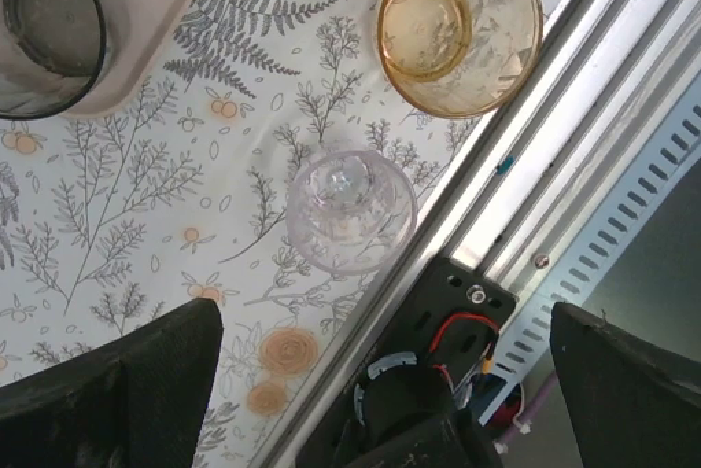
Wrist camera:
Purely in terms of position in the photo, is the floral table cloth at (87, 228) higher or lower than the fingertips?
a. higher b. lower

a

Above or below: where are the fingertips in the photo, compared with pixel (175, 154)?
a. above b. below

b

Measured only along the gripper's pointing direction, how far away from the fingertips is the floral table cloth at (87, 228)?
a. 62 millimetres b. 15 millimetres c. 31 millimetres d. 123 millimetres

d

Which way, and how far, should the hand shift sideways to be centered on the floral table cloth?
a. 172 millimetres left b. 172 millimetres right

a

